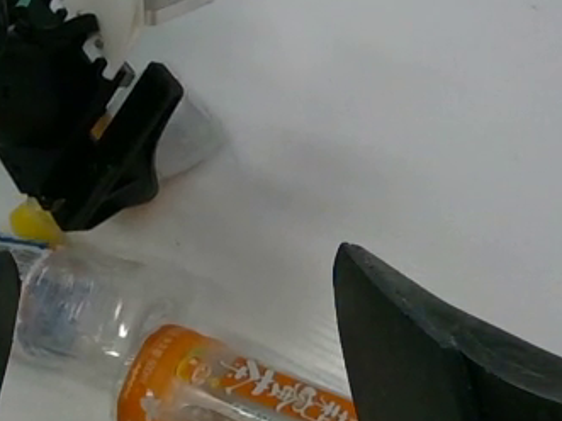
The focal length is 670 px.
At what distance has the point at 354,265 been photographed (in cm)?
13.7

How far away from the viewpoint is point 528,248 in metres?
0.363

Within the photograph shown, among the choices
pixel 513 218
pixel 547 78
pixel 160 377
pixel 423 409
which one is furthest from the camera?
pixel 547 78

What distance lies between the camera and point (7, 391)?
0.401 m

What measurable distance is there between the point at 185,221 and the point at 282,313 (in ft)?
0.291

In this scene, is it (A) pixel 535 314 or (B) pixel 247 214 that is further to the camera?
(B) pixel 247 214

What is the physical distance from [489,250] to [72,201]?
0.219 metres

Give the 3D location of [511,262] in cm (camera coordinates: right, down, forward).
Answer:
(11.7, 2.6, 36.2)

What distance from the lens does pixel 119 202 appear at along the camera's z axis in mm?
381

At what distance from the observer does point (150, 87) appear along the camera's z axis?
0.314 meters

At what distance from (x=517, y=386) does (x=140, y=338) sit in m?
0.279

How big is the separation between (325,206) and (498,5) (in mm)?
171

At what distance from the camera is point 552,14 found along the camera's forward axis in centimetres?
42.1

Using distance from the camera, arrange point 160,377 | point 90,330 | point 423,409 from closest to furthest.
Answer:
point 423,409 → point 160,377 → point 90,330

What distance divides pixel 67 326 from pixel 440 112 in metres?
0.247

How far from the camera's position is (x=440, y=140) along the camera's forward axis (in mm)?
402

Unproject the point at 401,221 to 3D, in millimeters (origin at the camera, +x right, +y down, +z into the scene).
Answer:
(66, 6, 386)

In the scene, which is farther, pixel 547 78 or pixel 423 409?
pixel 547 78

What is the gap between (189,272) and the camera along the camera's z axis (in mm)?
404

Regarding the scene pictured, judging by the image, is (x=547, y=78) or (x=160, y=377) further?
(x=547, y=78)

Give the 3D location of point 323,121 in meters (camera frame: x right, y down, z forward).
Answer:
(0.026, -0.056, 0.427)

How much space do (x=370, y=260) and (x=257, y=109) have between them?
318mm

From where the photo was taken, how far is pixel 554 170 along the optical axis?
0.378 metres
